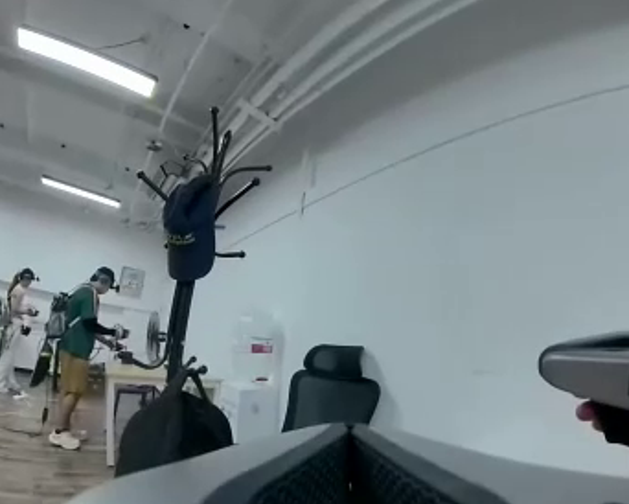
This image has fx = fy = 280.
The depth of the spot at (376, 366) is 4 feet.
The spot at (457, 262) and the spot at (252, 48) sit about 8 feet from each other.
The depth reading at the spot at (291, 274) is 6 feet.
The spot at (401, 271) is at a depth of 4 feet.
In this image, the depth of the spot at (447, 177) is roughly 4 feet.
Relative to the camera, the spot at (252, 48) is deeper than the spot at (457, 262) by 4 feet.
